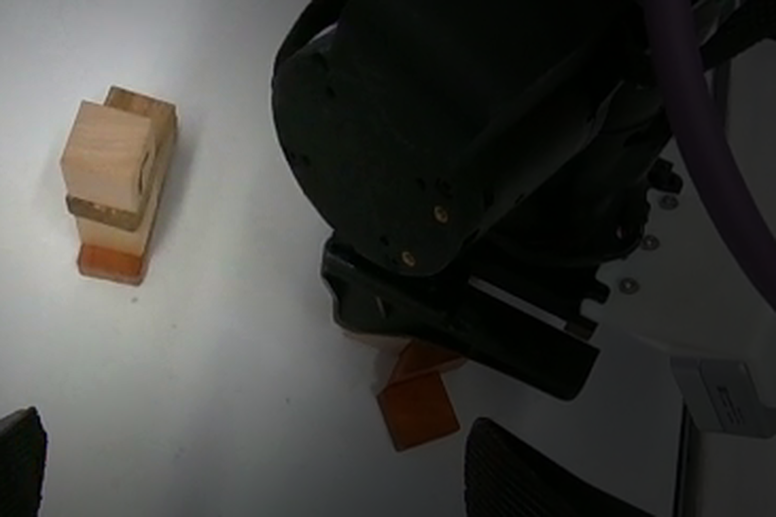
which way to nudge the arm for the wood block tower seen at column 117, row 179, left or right Left.
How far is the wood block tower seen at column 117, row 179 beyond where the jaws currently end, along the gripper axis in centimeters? 17.0 cm.
